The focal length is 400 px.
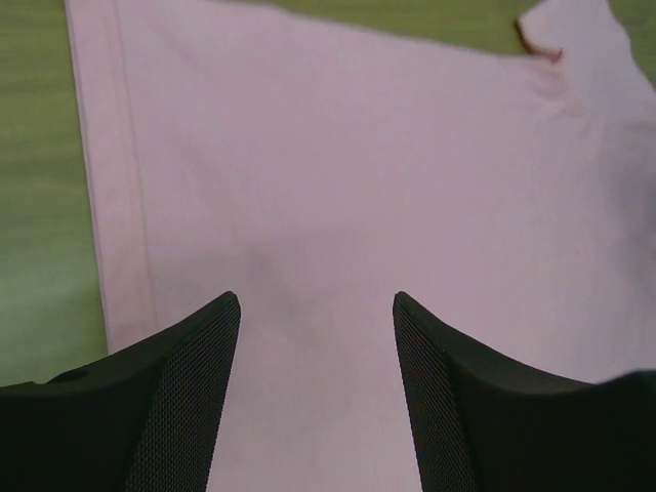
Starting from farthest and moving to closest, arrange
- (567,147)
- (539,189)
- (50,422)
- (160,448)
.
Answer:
1. (567,147)
2. (539,189)
3. (160,448)
4. (50,422)

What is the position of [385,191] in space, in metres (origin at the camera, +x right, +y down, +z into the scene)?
(0.040, -0.044, 0.291)

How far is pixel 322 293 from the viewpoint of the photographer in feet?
0.856

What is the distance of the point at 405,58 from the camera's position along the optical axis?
312 millimetres

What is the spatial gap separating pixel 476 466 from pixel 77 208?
0.217 meters

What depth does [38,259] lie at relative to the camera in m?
0.197

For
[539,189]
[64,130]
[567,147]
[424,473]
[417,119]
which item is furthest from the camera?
[567,147]

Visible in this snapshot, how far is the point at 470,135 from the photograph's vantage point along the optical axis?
33.4 centimetres

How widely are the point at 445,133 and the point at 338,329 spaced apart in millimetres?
180

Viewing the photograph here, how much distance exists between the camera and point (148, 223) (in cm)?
22.0

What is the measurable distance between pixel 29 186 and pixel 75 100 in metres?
0.051

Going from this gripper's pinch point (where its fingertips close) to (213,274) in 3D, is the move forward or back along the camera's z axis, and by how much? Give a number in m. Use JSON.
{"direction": "forward", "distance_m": 0.083}

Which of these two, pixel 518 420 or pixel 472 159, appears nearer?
pixel 518 420

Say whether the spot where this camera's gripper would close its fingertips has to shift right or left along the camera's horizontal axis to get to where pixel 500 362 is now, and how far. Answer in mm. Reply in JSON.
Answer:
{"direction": "right", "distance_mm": 41}

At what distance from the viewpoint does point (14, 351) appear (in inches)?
7.44

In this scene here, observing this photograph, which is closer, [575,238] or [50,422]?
[50,422]

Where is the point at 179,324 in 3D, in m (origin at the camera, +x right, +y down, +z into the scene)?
(-0.041, 0.020, 0.109)

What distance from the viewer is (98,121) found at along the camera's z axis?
0.705ft

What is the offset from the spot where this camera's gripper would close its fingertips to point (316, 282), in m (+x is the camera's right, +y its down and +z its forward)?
(-0.004, 0.004, 0.110)

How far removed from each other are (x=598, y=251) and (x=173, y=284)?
1.289ft

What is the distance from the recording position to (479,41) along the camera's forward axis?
1.153 ft

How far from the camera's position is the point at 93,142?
0.698 feet

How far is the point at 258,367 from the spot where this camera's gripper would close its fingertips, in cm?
11.0

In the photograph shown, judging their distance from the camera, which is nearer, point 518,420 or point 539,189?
point 518,420

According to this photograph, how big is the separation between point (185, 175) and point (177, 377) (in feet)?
0.543

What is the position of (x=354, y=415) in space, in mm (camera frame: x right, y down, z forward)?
(15, 107, 262)
